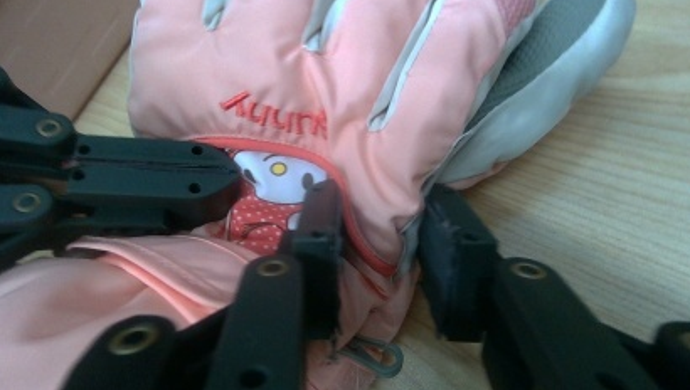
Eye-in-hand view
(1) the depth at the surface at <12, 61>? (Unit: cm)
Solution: I'd estimate 22.2 centimeters.
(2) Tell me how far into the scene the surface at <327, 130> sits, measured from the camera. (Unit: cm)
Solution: 8.8 centimeters or so.
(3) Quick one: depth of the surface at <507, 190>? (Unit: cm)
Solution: The camera is 11.7 centimeters from the surface at <507, 190>.
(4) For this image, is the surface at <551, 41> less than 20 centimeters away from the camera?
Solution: Yes
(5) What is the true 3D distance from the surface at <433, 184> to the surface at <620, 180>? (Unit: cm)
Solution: Roughly 5.8 centimeters in a straight line.
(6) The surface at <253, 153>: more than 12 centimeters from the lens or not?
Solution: No
